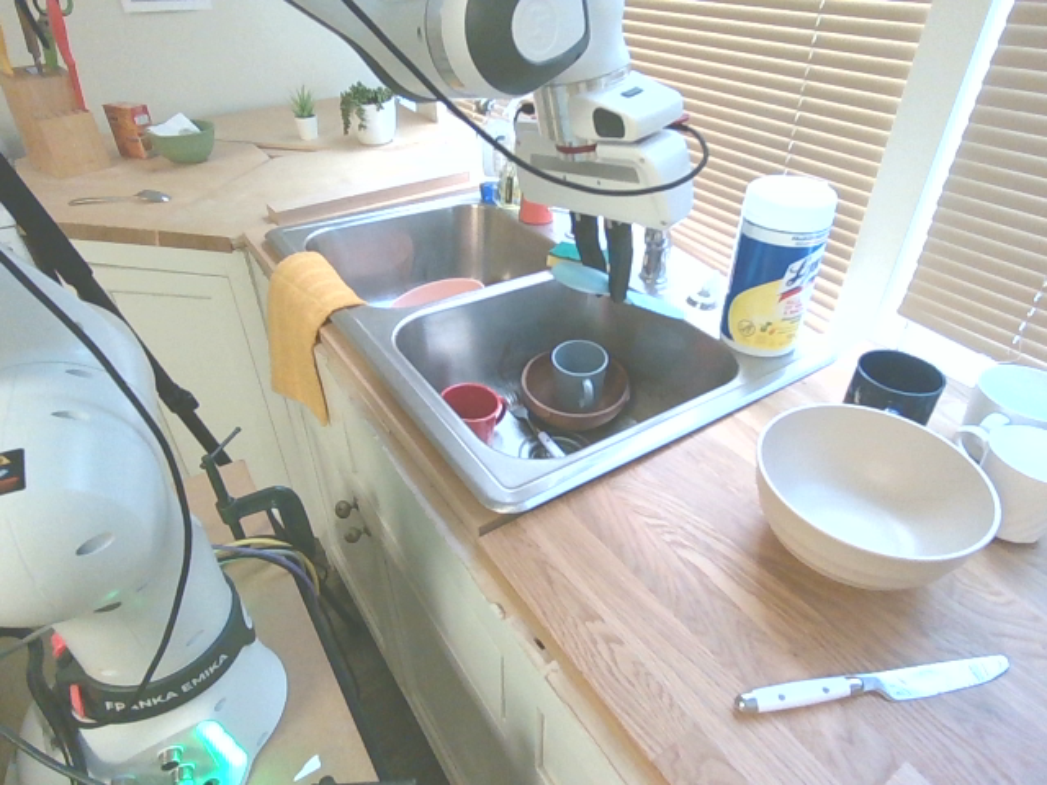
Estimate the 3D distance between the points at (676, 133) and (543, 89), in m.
0.114
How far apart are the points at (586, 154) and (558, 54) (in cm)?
12.1
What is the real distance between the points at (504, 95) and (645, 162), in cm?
12.5
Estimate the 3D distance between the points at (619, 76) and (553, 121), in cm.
6.2
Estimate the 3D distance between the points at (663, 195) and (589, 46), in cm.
12.6
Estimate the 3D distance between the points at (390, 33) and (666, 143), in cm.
22.8
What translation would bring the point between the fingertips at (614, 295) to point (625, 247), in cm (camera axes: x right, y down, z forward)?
0.4, -3.8, -5.1
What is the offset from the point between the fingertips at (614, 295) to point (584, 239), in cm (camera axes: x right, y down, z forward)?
-3.3, -5.1, -2.9
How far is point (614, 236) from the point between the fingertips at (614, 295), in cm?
7.9
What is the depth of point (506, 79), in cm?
45.1
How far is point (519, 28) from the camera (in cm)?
43.2
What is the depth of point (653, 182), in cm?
52.5
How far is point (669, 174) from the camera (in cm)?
51.6
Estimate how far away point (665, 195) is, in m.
0.523
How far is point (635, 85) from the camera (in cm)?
52.2
